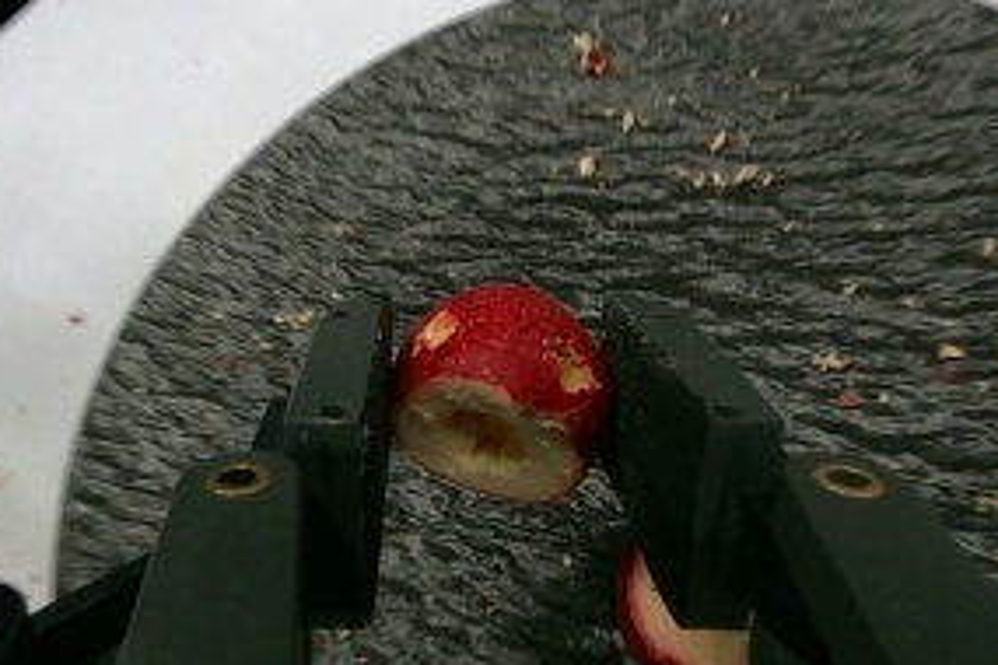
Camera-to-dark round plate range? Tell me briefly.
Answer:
The camera is 12.5 cm from the dark round plate.
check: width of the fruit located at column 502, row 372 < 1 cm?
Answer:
No
